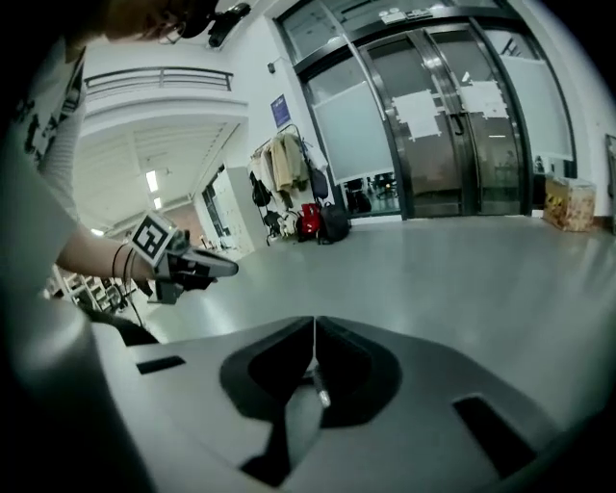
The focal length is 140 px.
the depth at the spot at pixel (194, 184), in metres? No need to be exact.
It's about 4.57 m away.
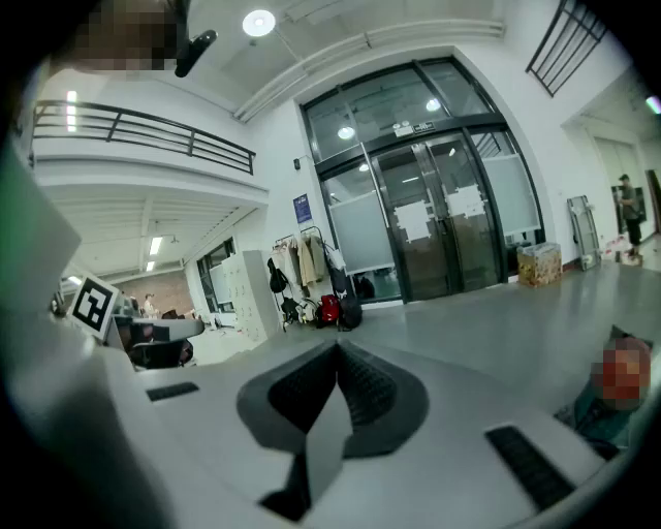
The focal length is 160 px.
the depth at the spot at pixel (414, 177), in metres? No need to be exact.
It's about 2.13 m away.
